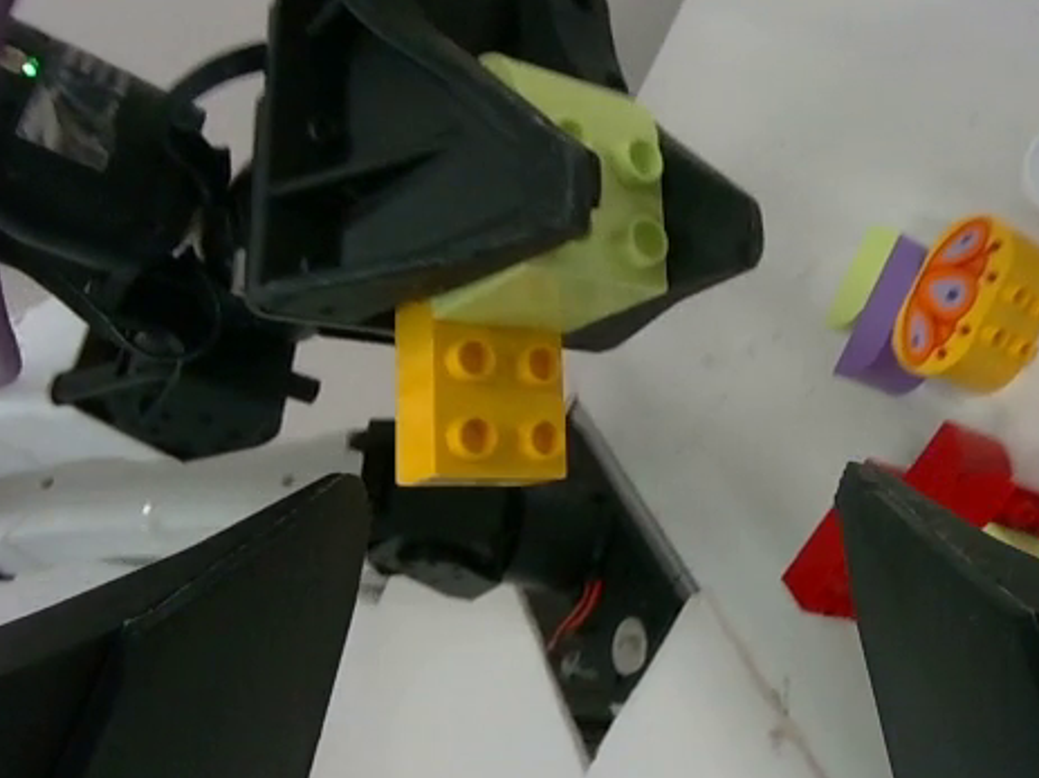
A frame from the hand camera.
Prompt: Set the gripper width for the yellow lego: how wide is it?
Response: 1.4 inches

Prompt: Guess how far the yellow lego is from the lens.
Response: 7.2 inches

